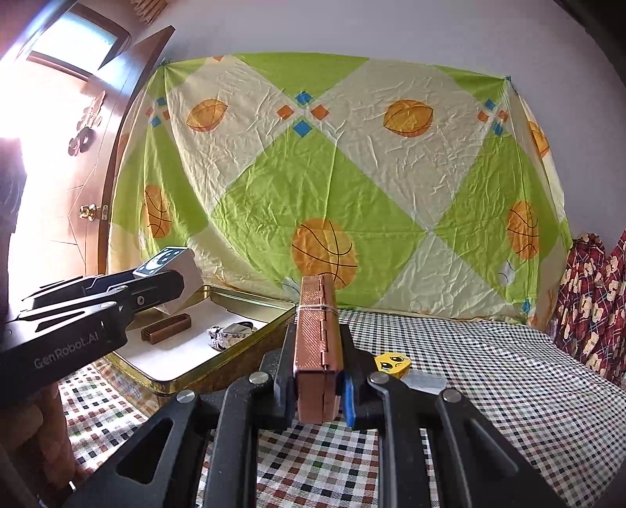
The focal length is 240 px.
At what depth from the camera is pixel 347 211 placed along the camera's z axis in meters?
0.52

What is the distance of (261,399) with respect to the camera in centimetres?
7.0

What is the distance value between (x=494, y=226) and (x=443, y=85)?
0.42m

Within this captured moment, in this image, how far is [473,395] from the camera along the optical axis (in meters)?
0.21

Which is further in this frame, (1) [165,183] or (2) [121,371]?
(1) [165,183]

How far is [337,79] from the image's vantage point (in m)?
0.49

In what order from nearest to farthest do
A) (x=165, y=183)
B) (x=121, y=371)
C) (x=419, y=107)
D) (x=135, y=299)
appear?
(x=135, y=299) < (x=121, y=371) < (x=419, y=107) < (x=165, y=183)

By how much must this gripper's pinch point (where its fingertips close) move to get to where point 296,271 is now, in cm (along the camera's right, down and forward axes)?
(-4.5, -3.0, 42.3)

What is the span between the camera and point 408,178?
0.50 metres

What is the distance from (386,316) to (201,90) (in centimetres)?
85.2

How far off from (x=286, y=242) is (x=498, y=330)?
53.7 cm

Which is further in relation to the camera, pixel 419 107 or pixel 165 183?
pixel 165 183

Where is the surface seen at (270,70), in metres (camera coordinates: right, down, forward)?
(-0.131, -0.576, 0.509)

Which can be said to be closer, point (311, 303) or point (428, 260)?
point (311, 303)

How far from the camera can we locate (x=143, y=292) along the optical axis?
105 mm

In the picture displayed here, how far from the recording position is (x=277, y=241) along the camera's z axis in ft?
1.80

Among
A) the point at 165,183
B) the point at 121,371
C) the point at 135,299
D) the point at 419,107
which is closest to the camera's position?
the point at 135,299

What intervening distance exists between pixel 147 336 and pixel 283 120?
554mm

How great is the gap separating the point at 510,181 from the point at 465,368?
0.52 m

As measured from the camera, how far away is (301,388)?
0.268 feet

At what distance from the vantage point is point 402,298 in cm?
53.0

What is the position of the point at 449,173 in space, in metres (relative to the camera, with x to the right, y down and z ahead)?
(0.324, -0.232, 0.485)

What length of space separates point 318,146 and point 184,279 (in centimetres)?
48.6

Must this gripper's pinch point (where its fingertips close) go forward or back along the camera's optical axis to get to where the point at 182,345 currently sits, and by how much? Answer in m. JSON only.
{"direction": "forward", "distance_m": 0.143}

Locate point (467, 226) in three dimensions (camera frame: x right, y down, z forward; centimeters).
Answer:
(36.5, -10.2, 48.8)

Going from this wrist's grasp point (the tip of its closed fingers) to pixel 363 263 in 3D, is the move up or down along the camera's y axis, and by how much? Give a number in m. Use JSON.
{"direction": "up", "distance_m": 0.049}

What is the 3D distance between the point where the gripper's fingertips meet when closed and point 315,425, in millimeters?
110
